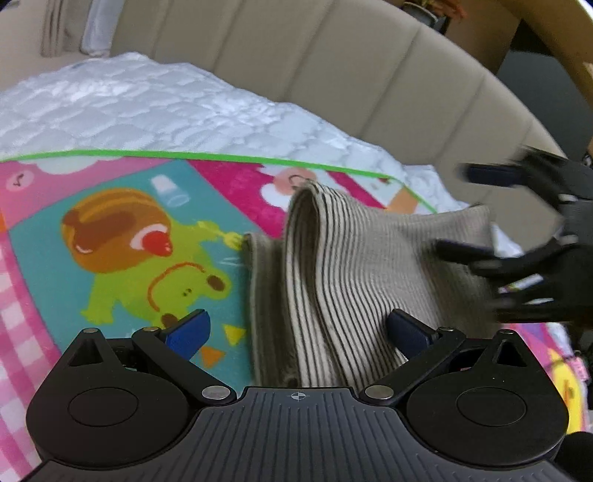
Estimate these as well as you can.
> Depth to the colourful play mat near (122, 237), please.
Approximately 6.7 in.
> Tell me the distance from the camera to the spot at pixel (74, 277).
Approximately 5.2 in.
> How far is the spot at pixel (293, 103) from me, looking through this camera?
Approximately 20.8 in.
> The spot at pixel (438, 456) vs the spot at pixel (247, 331): is the first one nearer the camera?
Yes.
> Straight-line distance, the spot at pixel (116, 174) to the colourful play mat near (122, 237)?
Approximately 3.1 in.
> Please identify which of the spot at pixel (116, 174) and the spot at pixel (281, 49) is nearest the camera.
The spot at pixel (116, 174).
> What's the depth of the spot at pixel (251, 60) in this frame?
Approximately 19.1 in.
> What's the straight distance from the spot at pixel (247, 331) over to the spot at pixel (438, 456)?
Approximately 5.7 in.
